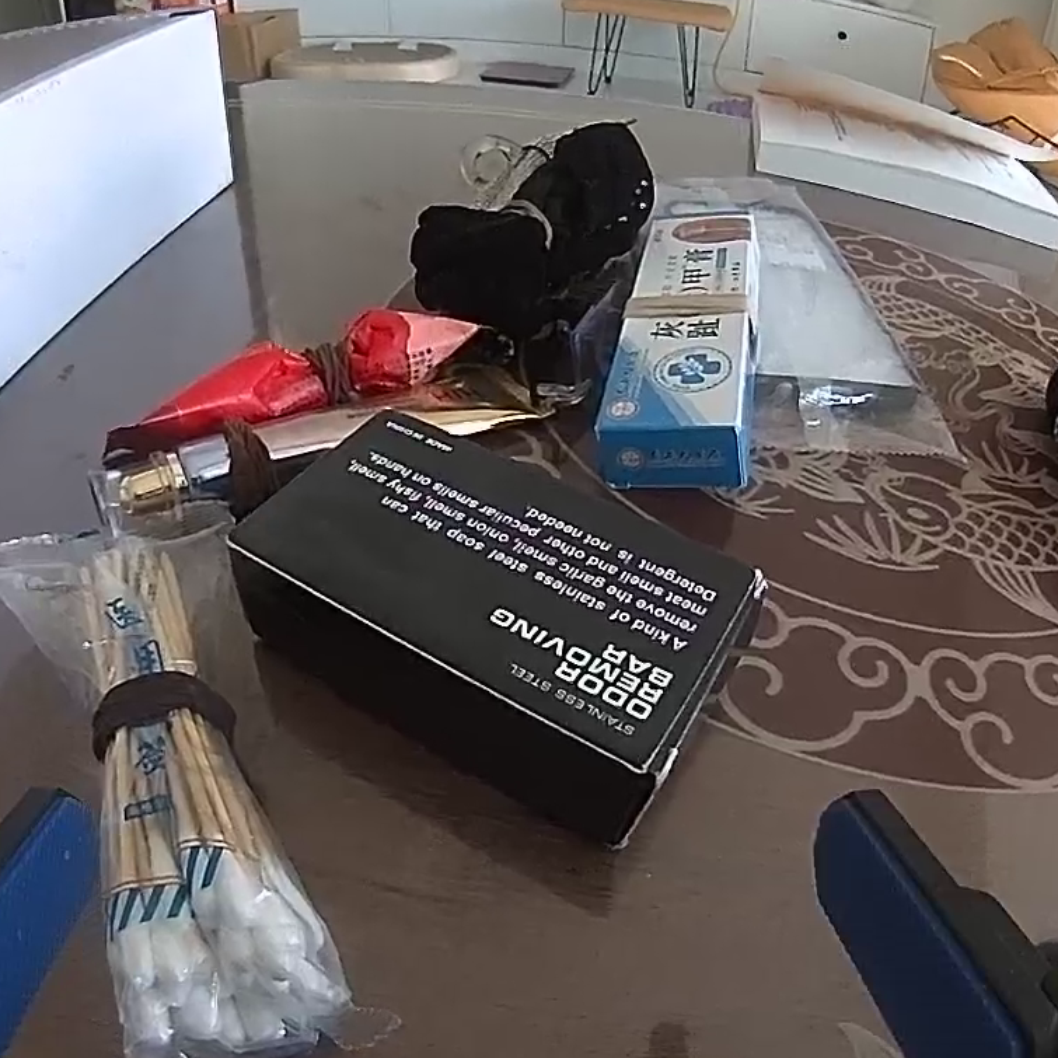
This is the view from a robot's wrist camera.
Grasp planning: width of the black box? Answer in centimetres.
6.5

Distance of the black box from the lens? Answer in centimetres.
16.4

